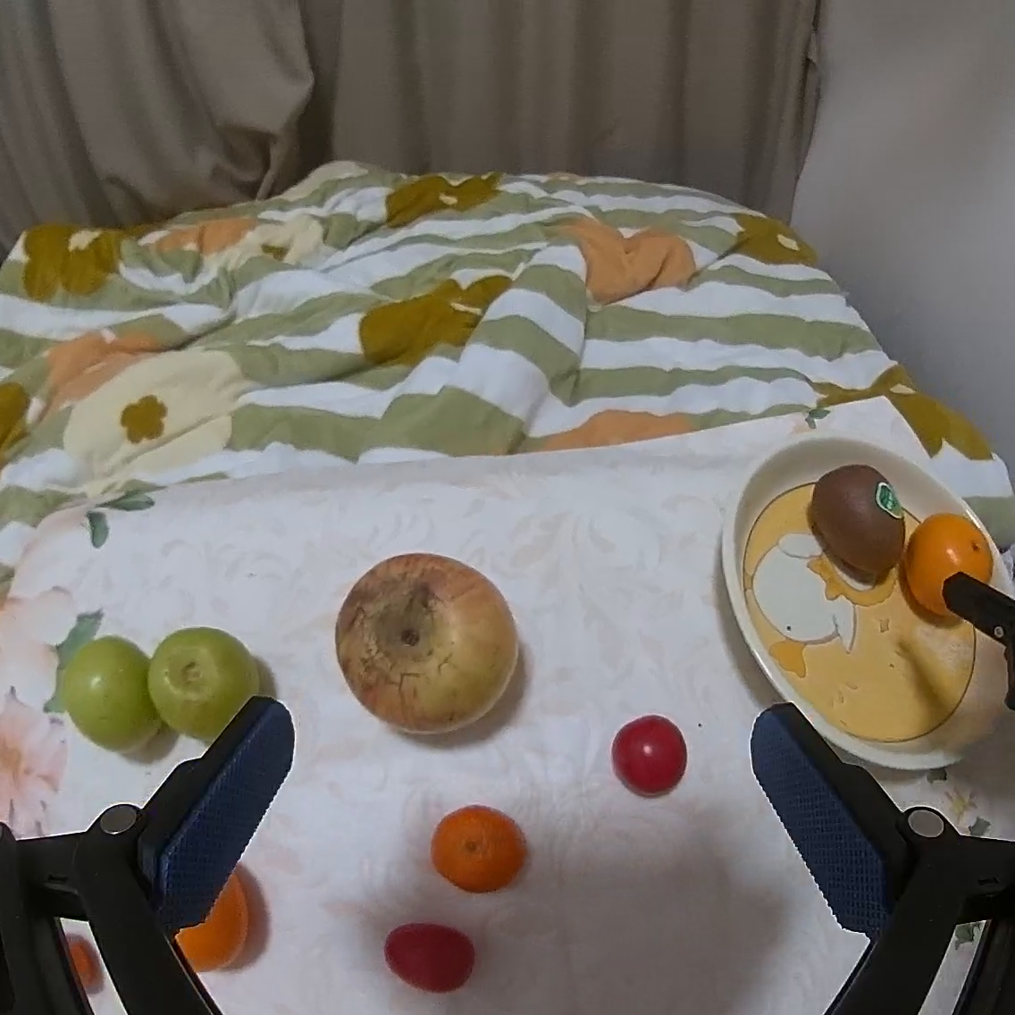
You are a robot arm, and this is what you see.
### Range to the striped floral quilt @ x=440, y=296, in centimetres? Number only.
67.6

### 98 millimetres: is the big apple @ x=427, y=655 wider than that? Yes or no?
no

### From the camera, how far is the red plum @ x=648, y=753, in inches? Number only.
8.1

